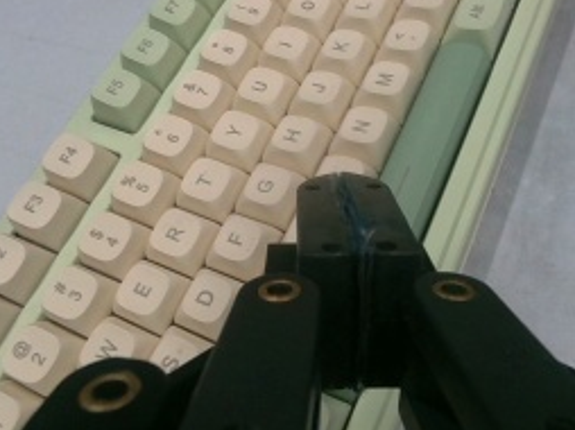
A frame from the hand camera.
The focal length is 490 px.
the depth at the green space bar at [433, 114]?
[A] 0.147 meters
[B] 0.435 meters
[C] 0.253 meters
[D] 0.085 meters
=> A
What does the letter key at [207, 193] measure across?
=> 0.017 meters.
